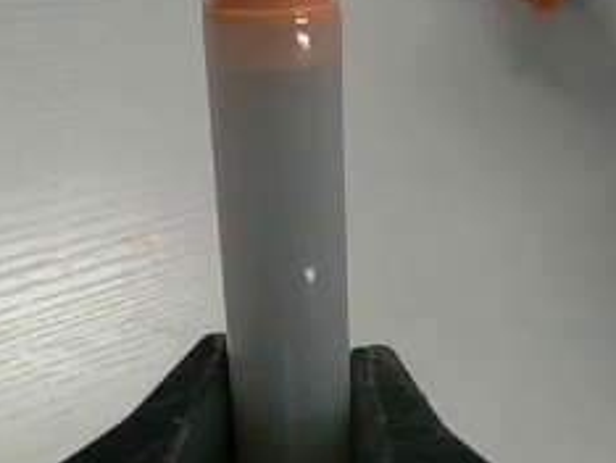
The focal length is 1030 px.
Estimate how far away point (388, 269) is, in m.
0.368
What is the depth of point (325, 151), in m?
0.107
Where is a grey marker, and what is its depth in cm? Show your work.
Pixel: (280, 224)
Opposite edges: (216, 183), (342, 179)
Span in the image = √((342 − 216)² + (183 − 179)²) = 126 px
True span ≈ 1.3 cm
Distance = focal length × true span ÷ span in the image = 1030 × 1.3 ÷ 126 = 10.6 cm
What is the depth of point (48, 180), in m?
0.312
